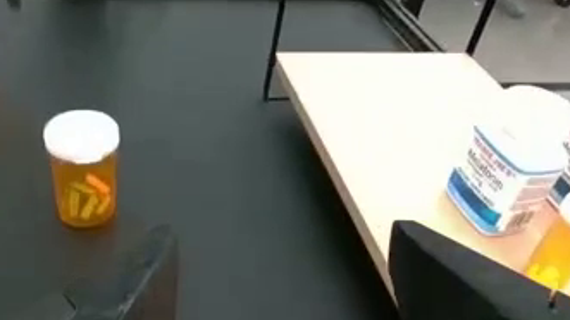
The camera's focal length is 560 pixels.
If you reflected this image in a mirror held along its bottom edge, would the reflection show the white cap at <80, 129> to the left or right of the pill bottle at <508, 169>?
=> left
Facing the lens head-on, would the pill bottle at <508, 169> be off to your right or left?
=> left
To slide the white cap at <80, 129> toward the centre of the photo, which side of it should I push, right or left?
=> left
